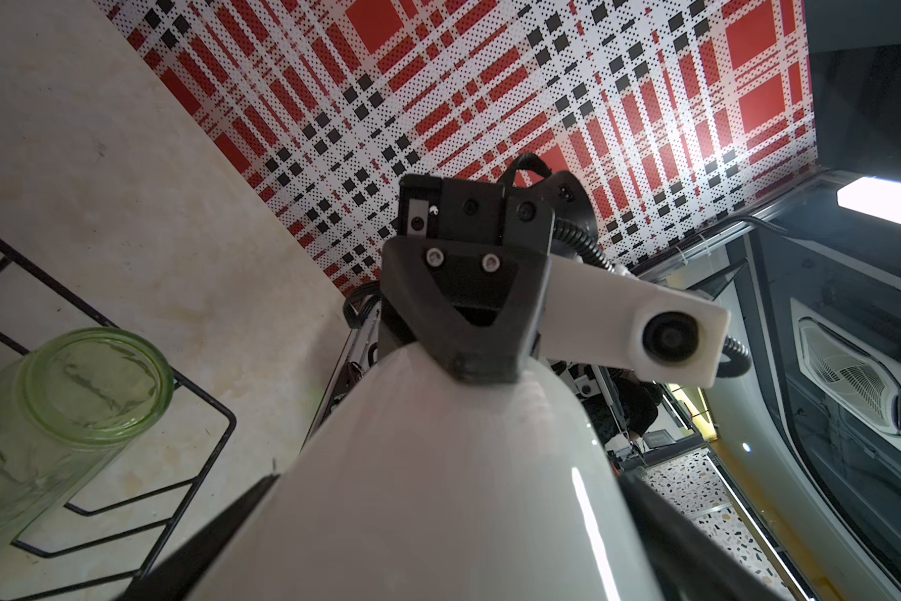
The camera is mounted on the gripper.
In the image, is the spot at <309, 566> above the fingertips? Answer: No.
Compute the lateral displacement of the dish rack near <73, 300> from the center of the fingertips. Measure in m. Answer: 0.24 metres left or so.
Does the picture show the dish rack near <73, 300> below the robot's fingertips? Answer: No.
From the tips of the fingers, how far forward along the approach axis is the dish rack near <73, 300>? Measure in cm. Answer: The dish rack near <73, 300> is 14 centimetres ahead.
